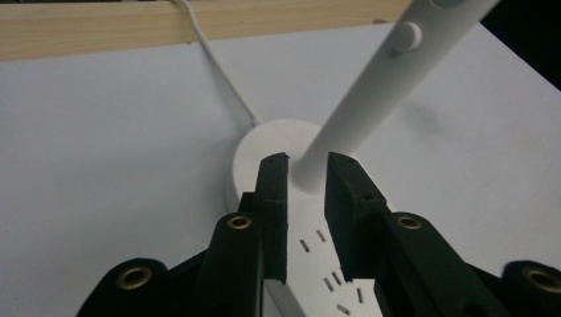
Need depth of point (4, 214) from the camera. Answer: 15.5 centimeters
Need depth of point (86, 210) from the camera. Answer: 16.7 centimeters
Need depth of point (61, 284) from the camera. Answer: 14.7 centimeters
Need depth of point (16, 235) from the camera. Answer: 15.1 centimeters
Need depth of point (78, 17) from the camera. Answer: 26.2 centimeters
